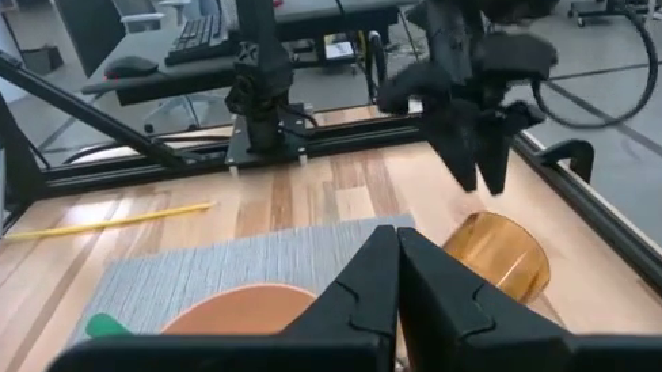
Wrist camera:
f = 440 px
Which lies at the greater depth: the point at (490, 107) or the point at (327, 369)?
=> The point at (490, 107)
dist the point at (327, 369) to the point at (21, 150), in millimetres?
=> 647 mm
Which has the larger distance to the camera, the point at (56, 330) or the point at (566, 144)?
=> The point at (566, 144)
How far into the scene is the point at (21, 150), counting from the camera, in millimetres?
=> 555 mm
